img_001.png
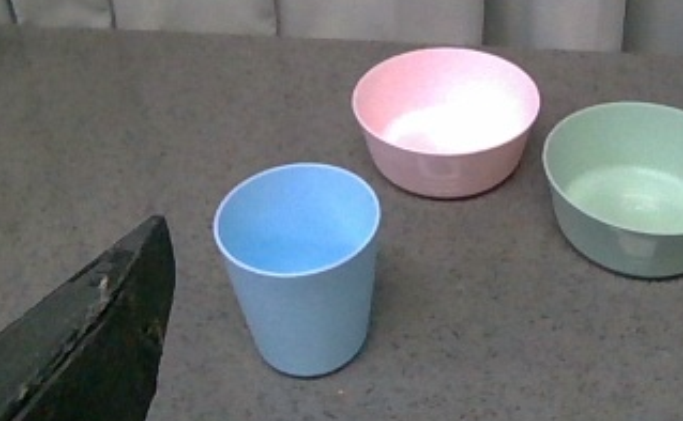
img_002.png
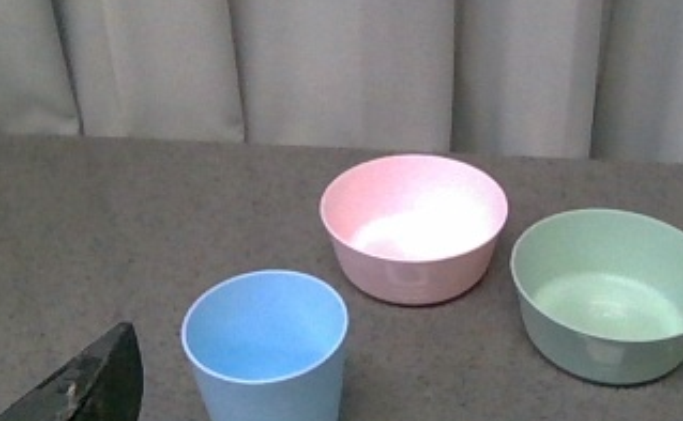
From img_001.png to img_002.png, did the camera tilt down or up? Up
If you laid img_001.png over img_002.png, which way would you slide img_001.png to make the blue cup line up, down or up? Down
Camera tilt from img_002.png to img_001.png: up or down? Down
